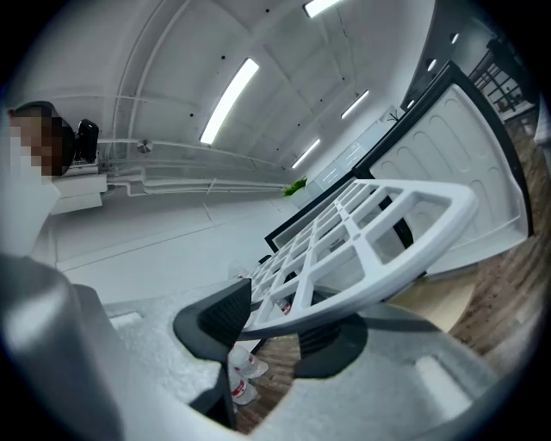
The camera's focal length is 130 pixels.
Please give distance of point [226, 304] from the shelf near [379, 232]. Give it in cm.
About 10 centimeters.
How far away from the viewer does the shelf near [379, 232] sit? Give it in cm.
About 7 centimeters.
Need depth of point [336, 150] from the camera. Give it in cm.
About 414 centimeters.
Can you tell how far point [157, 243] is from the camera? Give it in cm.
About 157 centimeters.
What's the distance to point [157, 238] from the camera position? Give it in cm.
About 163 centimeters.
